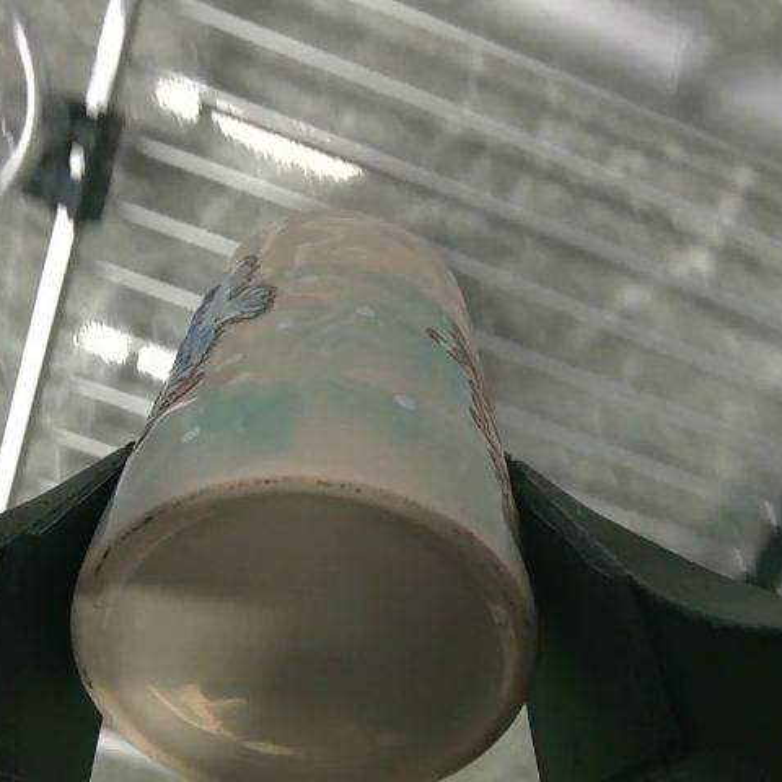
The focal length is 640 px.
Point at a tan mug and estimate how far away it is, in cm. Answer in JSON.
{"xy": [305, 606], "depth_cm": 9.5}
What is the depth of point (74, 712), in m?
0.108
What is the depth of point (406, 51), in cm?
25.4
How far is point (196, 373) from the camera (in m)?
0.118
